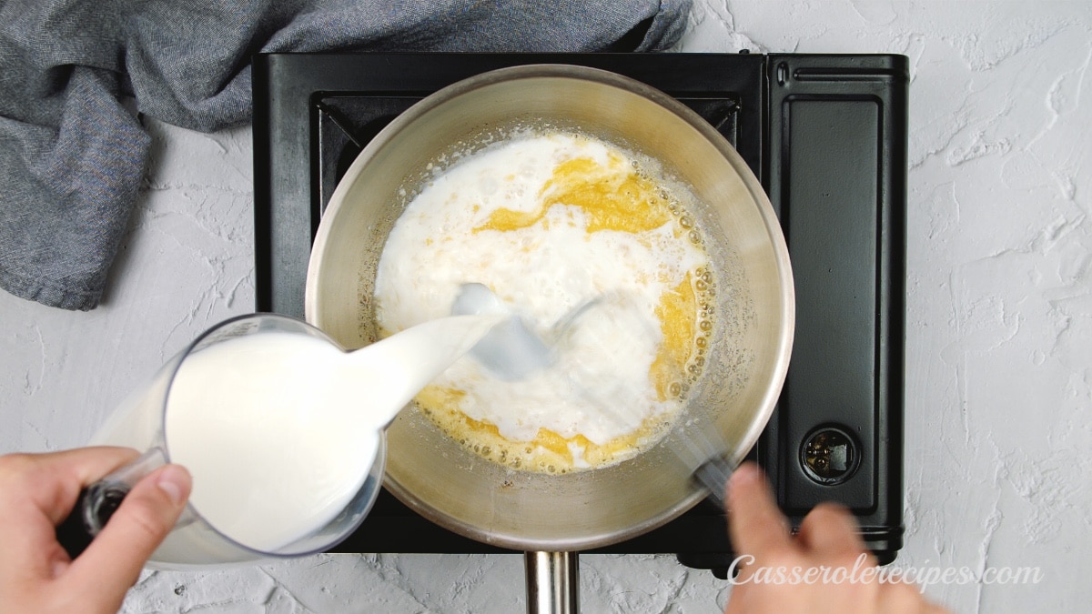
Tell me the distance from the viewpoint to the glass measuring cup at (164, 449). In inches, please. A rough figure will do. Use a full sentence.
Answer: The camera sees the glass measuring cup at (164, 449) at a depth of 15 inches.
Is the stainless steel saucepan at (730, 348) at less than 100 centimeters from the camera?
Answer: yep
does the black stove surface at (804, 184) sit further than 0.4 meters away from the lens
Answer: yep
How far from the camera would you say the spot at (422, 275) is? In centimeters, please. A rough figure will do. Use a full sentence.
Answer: From the lens, the spot at (422, 275) is about 52 centimeters away.
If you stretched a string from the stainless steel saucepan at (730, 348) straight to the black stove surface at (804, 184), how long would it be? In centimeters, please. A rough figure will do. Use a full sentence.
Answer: Going straight from the stainless steel saucepan at (730, 348) to the black stove surface at (804, 184) covers 10 centimeters.
